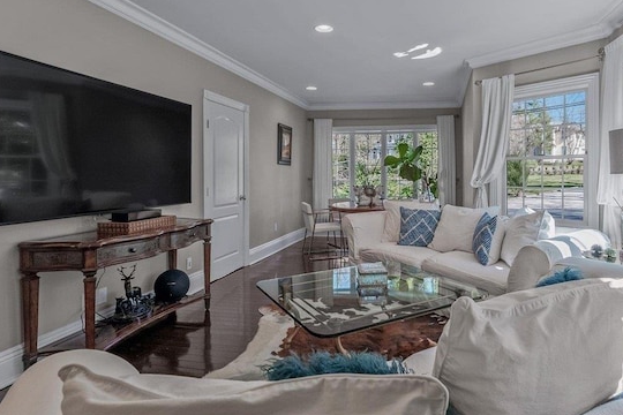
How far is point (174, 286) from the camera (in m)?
3.078
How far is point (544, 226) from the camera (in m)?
3.176
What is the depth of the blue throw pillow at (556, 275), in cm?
133.5
